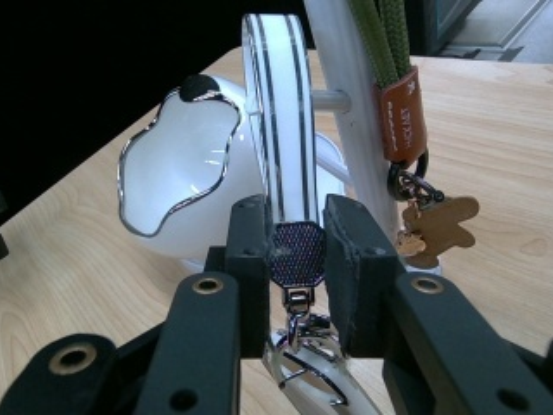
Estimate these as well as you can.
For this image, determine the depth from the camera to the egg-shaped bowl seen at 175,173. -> 32.5 cm
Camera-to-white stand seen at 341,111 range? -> 14.5 cm
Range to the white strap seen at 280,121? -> 9.0 cm
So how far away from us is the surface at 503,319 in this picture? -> 20.1 cm
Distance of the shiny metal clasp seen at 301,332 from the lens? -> 9.4 cm
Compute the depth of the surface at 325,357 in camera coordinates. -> 9.4 cm
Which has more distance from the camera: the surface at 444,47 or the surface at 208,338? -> the surface at 444,47
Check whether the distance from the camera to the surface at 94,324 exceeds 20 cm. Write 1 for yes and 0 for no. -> 1
